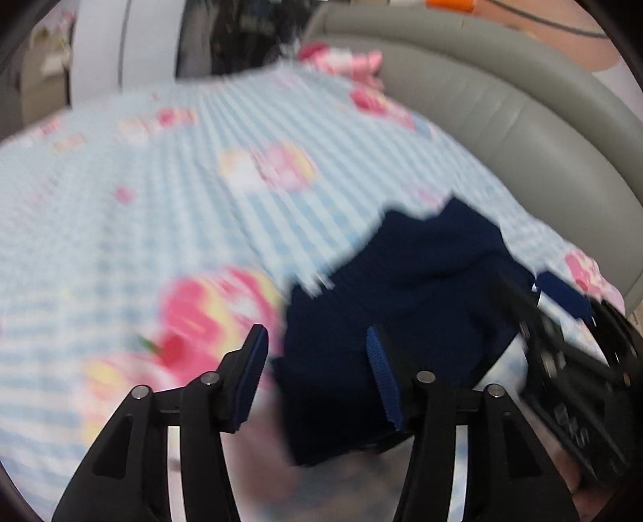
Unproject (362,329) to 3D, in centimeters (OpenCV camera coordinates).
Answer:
(3.4, 4.5, 17.2)

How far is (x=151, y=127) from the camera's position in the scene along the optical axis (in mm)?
427

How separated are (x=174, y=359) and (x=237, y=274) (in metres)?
0.097

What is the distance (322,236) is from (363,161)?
0.169 metres

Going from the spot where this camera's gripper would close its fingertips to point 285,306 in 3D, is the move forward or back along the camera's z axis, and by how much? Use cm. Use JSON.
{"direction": "forward", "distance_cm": 8.2}

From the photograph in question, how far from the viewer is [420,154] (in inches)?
15.58

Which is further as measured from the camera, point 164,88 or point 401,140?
point 164,88

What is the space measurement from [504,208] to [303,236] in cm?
38.9

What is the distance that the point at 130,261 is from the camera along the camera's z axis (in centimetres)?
21.1

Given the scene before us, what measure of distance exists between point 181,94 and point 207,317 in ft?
2.690

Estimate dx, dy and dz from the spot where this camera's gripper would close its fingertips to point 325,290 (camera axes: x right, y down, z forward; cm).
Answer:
(0.9, -1.4, 8.2)

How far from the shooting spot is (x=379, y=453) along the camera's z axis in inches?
5.60

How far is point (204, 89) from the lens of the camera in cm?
63.5

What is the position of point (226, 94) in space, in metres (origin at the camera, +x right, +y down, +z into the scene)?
(-0.265, -0.512, 0.574)

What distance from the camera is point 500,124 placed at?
1.266 feet

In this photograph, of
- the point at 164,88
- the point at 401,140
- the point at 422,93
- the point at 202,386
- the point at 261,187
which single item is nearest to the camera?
the point at 202,386

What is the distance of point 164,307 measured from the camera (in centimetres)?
19.1

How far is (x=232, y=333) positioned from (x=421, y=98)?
694 mm

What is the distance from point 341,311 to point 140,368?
0.170 meters

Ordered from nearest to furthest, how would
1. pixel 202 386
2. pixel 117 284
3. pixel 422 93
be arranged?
1. pixel 202 386
2. pixel 117 284
3. pixel 422 93

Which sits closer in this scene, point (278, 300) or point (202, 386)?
point (202, 386)

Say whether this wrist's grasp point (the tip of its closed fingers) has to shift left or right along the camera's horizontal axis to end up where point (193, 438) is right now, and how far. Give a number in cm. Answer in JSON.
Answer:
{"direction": "left", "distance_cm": 3.2}

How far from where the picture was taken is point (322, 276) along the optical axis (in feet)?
0.820

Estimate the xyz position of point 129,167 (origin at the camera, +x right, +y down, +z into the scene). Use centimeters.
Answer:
(-32.4, -17.3, 31.8)

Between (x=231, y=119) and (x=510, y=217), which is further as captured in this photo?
(x=231, y=119)

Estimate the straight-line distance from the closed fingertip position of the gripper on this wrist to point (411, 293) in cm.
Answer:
9.3

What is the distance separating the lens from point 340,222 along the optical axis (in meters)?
0.305
